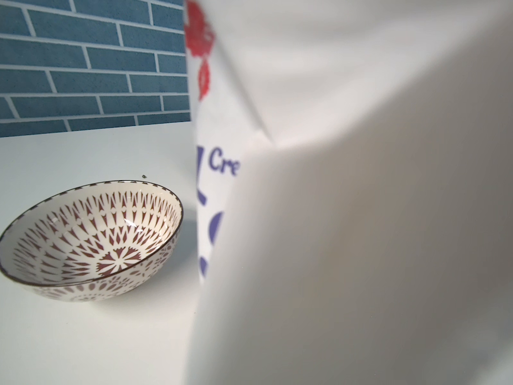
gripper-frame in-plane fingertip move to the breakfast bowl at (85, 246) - 17.8 cm left; 3.8 cm down
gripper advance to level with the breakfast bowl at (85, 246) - 9.7 cm
